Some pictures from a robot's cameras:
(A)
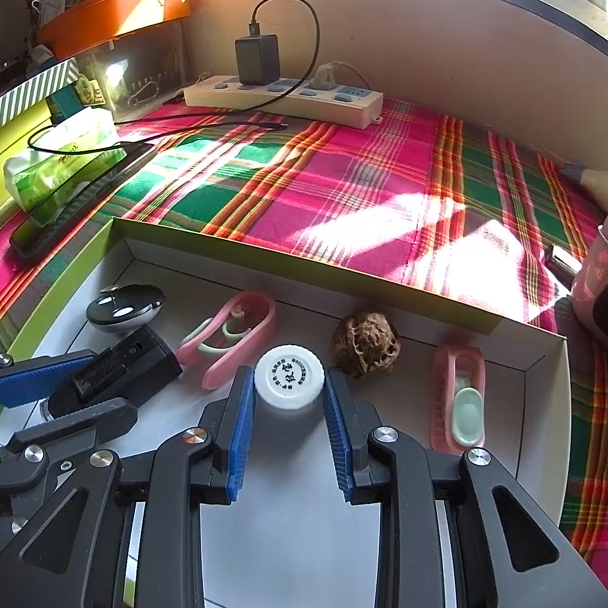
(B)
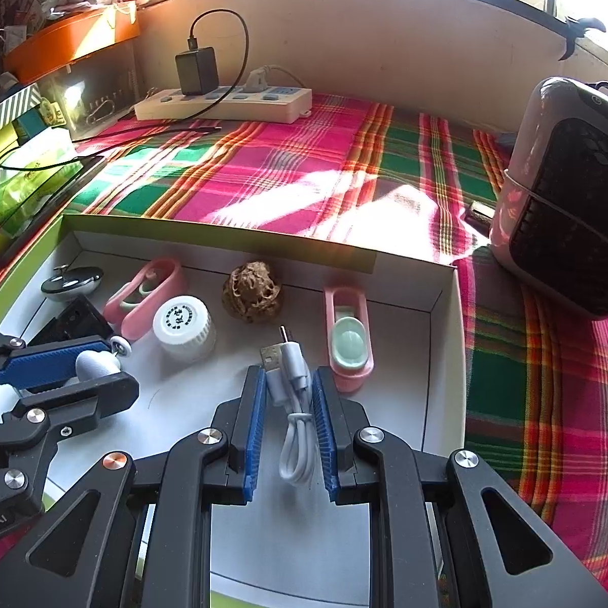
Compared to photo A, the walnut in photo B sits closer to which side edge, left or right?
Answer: Left
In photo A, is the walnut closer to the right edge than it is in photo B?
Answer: Yes
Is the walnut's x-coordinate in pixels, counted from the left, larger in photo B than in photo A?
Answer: No
